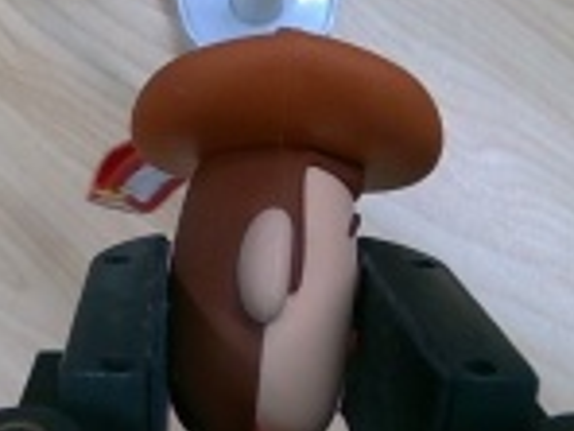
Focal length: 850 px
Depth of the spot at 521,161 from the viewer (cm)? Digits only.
33.9
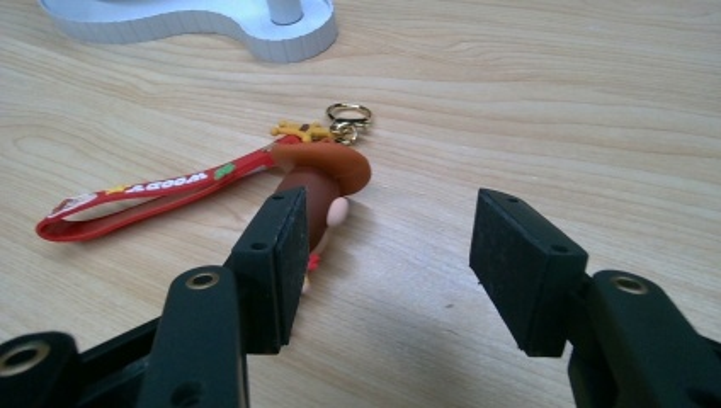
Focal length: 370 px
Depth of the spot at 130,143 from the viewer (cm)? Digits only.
19.0
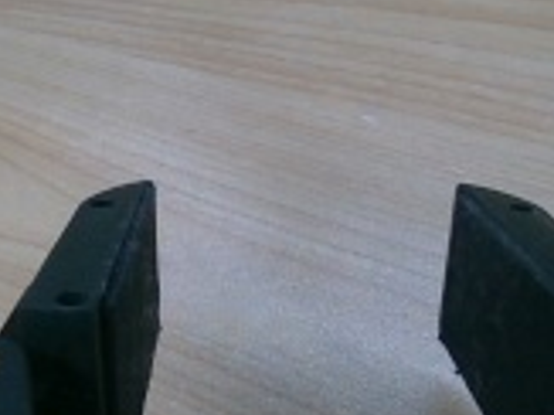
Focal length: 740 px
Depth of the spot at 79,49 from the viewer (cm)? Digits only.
18.1
